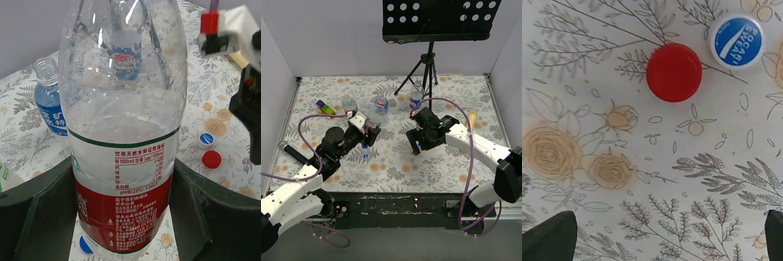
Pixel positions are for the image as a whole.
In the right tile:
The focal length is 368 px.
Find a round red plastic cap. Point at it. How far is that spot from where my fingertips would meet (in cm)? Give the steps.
Where the fingertips would meet: pixel (670, 219), depth ~ 14.9 cm
Round red plastic cap: pixel (674, 72), depth ~ 20.5 cm
Ahead = object depth - fingertip depth = 20.5 - 14.9 = 5.6 cm
Right of the fingertips ~ 0.1 cm
Down from the fingertips ~ -7.5 cm
Distance = sqrt(ahead**2 + right**2 + down**2) = sqrt(5.6**2 + 0.1**2 + (-7.5)**2) = 9.4 cm
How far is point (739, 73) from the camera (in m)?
0.213
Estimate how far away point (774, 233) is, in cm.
13.9
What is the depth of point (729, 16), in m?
0.186
